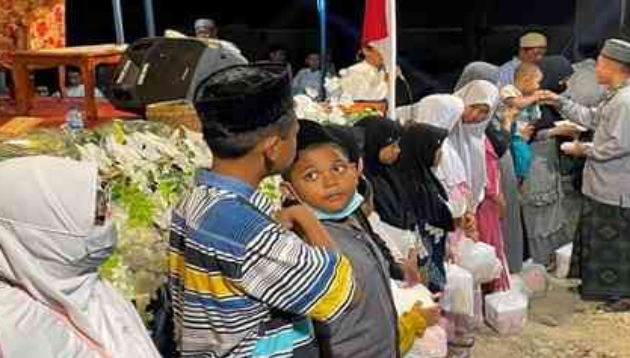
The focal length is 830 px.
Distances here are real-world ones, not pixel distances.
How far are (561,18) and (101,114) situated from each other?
10.9m

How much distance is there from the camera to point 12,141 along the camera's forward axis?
277 cm

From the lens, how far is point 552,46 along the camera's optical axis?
43.1ft

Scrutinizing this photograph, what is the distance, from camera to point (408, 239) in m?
3.53

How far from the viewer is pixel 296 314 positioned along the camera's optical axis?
6.16ft

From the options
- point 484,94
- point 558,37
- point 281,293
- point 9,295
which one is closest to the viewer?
point 9,295

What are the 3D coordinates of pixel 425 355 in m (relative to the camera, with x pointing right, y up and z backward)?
(0.47, -0.75, -3.52)

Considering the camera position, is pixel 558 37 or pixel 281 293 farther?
pixel 558 37

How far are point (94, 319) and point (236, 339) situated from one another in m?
0.33

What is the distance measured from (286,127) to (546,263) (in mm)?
4381

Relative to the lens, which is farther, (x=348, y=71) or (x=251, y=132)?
(x=348, y=71)

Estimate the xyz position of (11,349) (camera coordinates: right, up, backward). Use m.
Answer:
(-0.50, -0.28, -1.40)

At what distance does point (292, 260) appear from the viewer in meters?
1.75

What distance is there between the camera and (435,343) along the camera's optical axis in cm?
353

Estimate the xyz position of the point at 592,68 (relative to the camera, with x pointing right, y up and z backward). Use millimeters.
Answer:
(2192, 870, -6503)

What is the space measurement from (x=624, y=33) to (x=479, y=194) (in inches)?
274

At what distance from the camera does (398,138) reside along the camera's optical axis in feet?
11.5

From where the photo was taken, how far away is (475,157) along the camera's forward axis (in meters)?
4.46

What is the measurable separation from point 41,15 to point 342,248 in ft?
11.1

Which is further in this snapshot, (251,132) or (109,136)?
(109,136)

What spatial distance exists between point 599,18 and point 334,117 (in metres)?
8.92

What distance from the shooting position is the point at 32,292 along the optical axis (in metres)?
1.55

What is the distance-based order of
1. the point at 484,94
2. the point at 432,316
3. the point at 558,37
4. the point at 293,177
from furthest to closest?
the point at 558,37 → the point at 484,94 → the point at 432,316 → the point at 293,177
